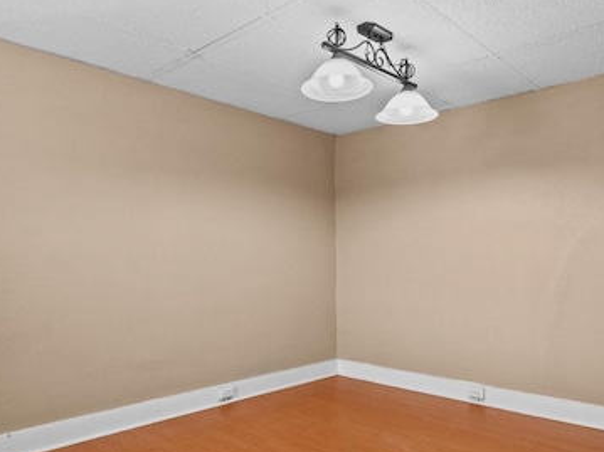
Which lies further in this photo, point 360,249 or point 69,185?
point 360,249

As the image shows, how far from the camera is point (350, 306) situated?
5.53 meters

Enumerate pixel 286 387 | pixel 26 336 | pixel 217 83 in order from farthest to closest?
pixel 286 387 → pixel 217 83 → pixel 26 336

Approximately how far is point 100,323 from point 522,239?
3.53 m

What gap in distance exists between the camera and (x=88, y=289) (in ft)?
11.7

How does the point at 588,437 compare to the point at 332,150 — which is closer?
the point at 588,437

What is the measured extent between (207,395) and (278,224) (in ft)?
5.99

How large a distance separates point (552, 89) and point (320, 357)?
134 inches

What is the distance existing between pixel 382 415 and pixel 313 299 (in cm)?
161

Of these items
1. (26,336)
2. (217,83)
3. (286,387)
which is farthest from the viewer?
(286,387)

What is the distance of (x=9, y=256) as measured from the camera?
10.5 ft

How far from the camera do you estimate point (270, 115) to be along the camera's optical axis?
505 centimetres

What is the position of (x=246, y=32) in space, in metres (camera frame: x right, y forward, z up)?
(-0.36, 3.21, 1.22)

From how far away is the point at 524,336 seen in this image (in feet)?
13.9

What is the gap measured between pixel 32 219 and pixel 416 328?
3561mm

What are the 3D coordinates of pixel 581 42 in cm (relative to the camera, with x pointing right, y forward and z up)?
(184, 344, 120)

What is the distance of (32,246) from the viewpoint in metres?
3.31

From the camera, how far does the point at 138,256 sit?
3896mm

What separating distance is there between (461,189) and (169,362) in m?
3.07

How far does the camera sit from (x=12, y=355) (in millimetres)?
3153

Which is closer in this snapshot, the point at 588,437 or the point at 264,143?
the point at 588,437

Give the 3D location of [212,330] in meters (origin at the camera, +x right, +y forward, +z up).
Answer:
(-0.81, 4.38, -0.94)

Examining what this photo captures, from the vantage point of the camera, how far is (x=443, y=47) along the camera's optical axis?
11.4 ft
